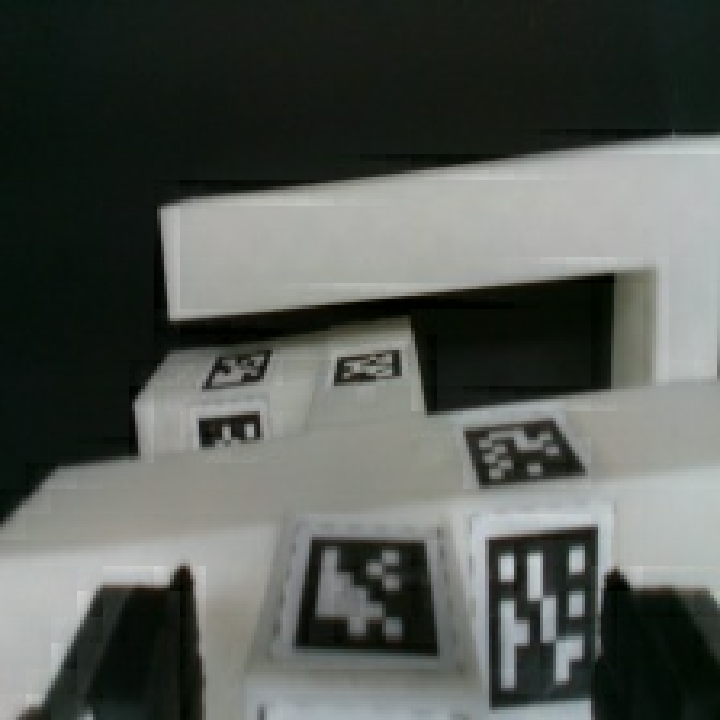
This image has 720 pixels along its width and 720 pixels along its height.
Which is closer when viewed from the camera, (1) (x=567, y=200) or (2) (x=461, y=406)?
(1) (x=567, y=200)

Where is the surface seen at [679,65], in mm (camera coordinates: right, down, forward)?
(107, -55, 173)

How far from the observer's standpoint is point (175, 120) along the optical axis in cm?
18.1

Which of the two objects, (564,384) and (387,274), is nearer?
(387,274)

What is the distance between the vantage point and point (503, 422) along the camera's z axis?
0.373 ft

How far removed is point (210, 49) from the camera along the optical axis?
0.582ft

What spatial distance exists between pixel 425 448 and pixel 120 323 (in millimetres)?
135

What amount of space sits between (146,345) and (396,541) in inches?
5.48

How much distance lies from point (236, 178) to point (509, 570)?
12.8 cm

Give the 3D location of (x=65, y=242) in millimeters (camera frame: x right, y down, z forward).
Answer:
(-110, -23, 188)

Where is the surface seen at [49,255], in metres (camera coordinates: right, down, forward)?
(-0.117, -0.021, 0.189)

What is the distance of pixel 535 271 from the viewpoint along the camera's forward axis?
15.4 centimetres

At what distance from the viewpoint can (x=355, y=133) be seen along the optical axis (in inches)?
7.04

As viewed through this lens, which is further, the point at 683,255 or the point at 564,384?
the point at 564,384

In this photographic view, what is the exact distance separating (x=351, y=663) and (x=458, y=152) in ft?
0.435

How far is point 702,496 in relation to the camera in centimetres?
9.4

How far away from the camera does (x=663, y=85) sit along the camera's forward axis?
0.174 metres

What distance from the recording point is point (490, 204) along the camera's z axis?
152 millimetres

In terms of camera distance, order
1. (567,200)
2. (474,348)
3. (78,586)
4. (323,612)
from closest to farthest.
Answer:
1. (323,612)
2. (78,586)
3. (567,200)
4. (474,348)

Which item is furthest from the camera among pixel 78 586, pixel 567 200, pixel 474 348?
pixel 474 348

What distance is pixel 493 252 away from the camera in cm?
15.3

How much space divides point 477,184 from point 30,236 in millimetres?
162

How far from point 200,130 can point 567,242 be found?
12.5 cm
